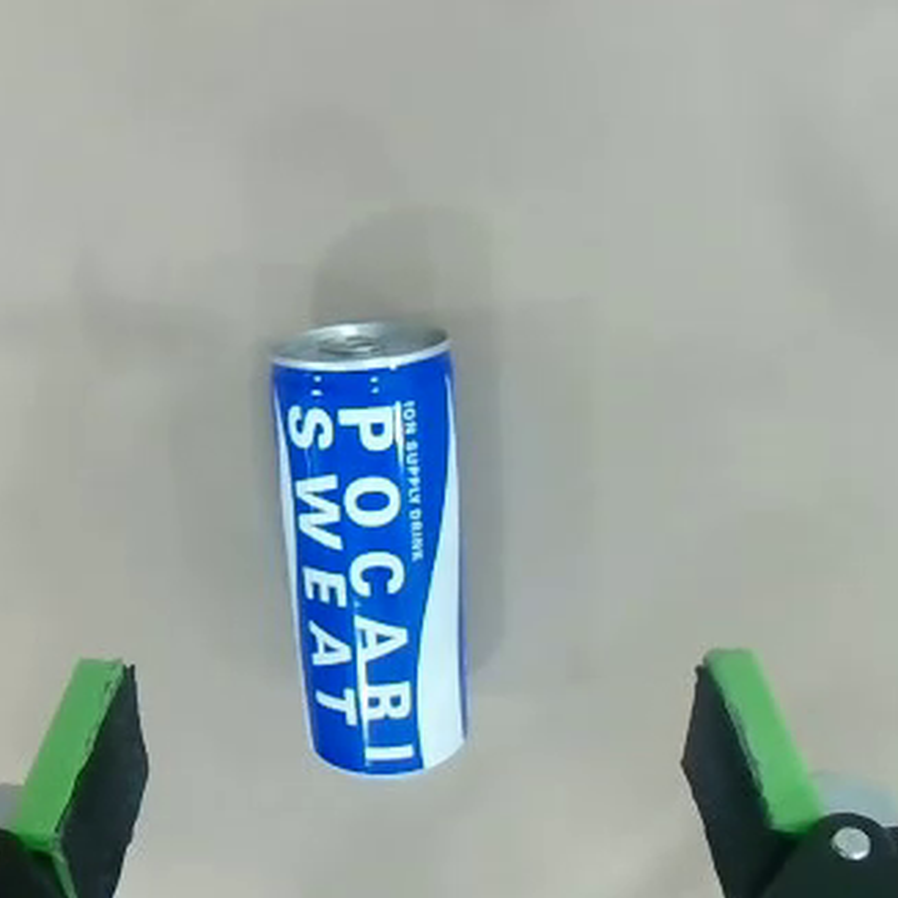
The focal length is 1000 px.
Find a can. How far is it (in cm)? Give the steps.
Pixel: (372, 553)
Endpoints: (286, 555), (459, 546)
Apparent size = sqrt((459 - 286)^2 + (555 - 546)^2) = 173 px
Physical size: about 4.8 cm
Distance from the camera = focal length * physical size / apparent size = 1000 * 4.8 / 173 = 27.7 cm
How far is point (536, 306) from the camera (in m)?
0.293
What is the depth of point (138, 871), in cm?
38.2
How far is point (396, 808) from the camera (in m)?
0.350
